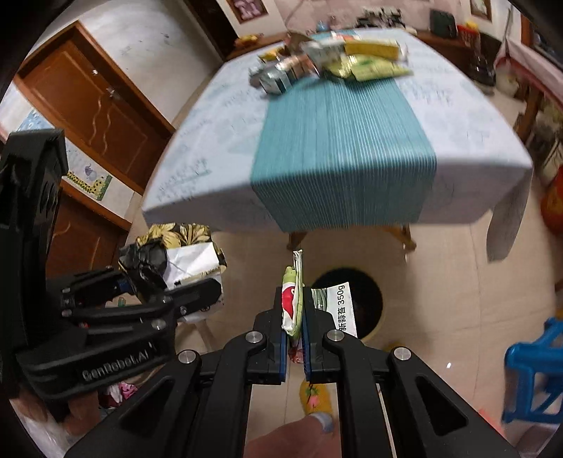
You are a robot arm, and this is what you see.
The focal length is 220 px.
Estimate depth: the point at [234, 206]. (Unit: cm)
Depth: 30.3 cm.
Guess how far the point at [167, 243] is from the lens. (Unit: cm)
That's 12.5 cm.
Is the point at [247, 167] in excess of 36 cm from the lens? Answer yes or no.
no
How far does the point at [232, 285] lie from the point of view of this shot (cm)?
The camera is 97.9 cm from the point at [232, 285].
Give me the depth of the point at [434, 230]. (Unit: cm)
75.4 cm, roughly.
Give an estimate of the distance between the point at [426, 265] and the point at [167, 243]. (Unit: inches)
Straight line: 33.6 in.
